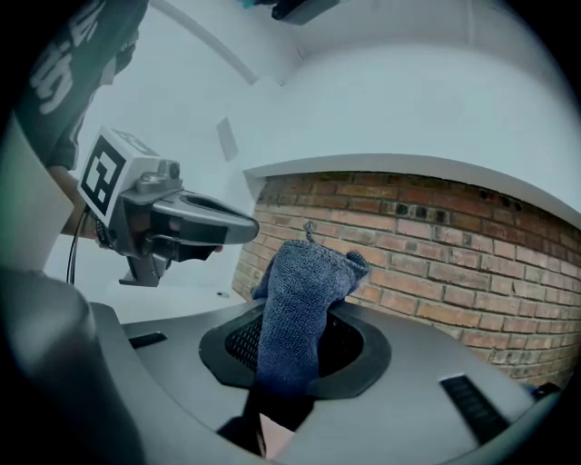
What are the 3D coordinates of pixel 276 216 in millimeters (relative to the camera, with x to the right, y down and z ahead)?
(-89, -74, 694)

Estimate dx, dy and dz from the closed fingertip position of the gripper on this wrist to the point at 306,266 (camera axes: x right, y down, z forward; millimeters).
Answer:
(14, -32, -28)

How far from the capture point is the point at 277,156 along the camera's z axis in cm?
57.9

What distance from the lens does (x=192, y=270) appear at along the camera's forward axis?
559 millimetres

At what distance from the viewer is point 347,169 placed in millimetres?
476

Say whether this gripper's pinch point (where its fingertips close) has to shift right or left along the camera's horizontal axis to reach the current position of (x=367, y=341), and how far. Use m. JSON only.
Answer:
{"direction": "right", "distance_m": 0.041}

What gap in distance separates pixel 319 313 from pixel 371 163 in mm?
482

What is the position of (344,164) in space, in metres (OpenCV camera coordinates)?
(0.183, -0.240, 0.454)

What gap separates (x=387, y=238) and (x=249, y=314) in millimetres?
468

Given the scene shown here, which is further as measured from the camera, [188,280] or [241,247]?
[241,247]

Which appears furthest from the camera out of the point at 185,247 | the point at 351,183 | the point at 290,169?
the point at 290,169

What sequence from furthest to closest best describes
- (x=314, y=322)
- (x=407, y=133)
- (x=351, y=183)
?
1. (x=351, y=183)
2. (x=407, y=133)
3. (x=314, y=322)

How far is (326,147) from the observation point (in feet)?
1.455

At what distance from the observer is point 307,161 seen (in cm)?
49.8

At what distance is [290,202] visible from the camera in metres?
0.667

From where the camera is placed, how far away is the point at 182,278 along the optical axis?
0.523 meters

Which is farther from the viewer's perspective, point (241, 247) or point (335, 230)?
point (241, 247)

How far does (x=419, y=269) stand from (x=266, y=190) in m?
0.811

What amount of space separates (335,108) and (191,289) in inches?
41.47

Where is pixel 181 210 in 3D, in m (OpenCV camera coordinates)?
(-0.099, -0.018, 0.100)

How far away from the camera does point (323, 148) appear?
17.64 inches

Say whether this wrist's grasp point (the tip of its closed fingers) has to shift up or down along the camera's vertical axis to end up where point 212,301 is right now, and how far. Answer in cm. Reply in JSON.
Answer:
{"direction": "down", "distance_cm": 26.1}

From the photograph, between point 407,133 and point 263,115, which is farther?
point 263,115

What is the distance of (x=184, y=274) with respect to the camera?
53.0 centimetres

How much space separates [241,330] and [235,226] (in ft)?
0.299

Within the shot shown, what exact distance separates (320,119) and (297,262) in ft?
2.181

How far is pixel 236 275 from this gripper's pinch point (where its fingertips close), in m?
0.740
